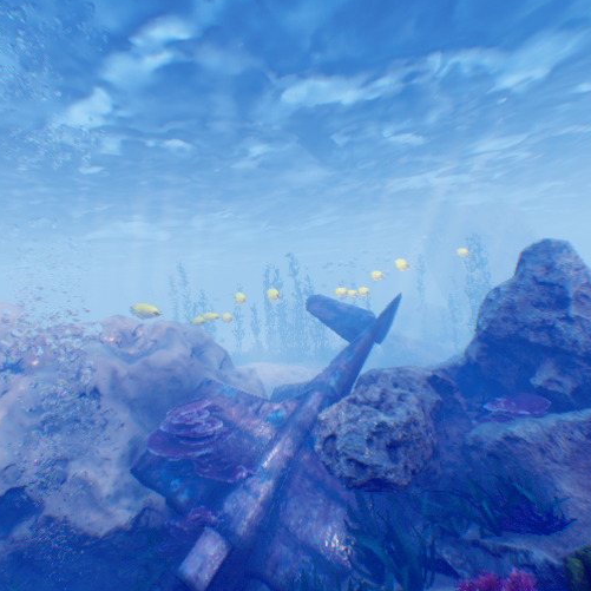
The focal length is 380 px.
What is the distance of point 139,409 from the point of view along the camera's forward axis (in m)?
9.14

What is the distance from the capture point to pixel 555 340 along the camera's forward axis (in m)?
7.50

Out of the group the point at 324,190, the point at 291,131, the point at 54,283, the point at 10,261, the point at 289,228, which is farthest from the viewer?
the point at 54,283

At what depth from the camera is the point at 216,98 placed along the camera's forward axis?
14.9m

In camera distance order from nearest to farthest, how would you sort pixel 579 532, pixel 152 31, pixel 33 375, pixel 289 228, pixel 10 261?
pixel 579 532 < pixel 33 375 < pixel 152 31 < pixel 289 228 < pixel 10 261

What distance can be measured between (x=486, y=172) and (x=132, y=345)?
28.4 m

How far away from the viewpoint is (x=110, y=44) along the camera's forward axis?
1127 cm

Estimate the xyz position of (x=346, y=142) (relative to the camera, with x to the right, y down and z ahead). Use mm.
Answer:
(2706, -8336, 20541)

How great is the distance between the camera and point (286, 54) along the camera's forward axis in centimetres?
1276

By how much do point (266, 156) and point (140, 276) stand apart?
64081mm

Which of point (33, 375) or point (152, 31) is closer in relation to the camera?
point (33, 375)

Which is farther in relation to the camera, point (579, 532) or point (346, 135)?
point (346, 135)

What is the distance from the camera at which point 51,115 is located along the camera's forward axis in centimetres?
1471

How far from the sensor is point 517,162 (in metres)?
27.2

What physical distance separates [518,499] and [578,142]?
2698 centimetres

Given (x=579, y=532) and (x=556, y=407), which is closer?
(x=579, y=532)

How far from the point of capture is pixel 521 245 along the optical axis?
38183mm

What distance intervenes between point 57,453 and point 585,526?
903 cm

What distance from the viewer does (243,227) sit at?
39.4m

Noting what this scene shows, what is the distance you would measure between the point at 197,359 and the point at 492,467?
7.81 meters

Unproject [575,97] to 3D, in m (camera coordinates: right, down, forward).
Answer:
(13.13, -9.35, 18.27)

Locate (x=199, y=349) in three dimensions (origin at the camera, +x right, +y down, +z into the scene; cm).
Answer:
(-298, 168, 1157)

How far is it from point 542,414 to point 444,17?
11.8 metres
